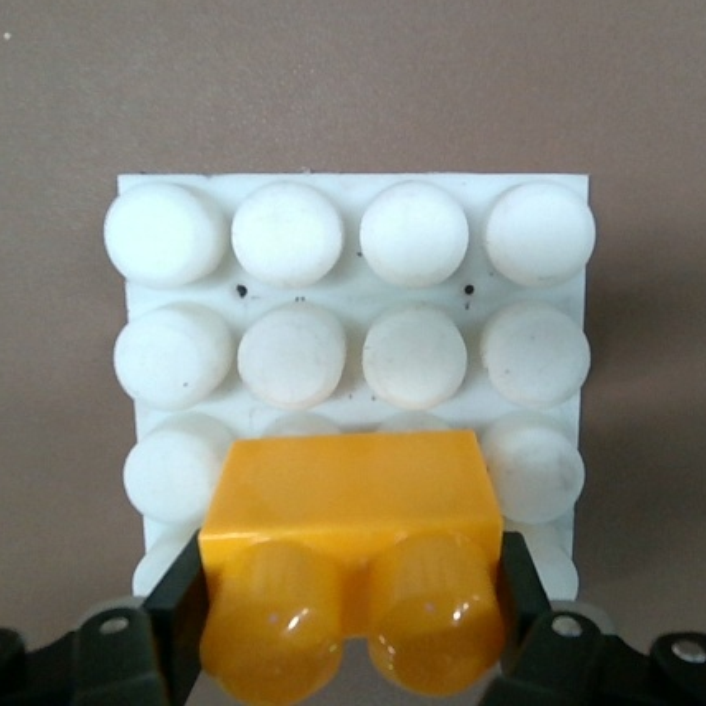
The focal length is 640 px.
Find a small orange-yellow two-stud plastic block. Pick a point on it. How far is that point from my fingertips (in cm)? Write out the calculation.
Where the fingertips would meet: pixel (359, 559), depth ≈ 16.4 cm
Small orange-yellow two-stud plastic block: pixel (345, 536), depth ≈ 13.1 cm
Ahead = object depth - fingertip depth = 13.1 - 16.4 = -3.3 cm
Right of the fingertips ≈ -0.1 cm
Down from the fingertips ≈ -1.7 cm
Straight-line distance = sqrt(ahead^2 + right^2 + down^2) = sqrt((-3.3)^2 + (-0.1)^2 + (-1.7)^2) = 3.7 cm
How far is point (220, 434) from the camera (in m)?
0.171
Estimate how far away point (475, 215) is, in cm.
17.1
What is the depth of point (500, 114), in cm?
17.5
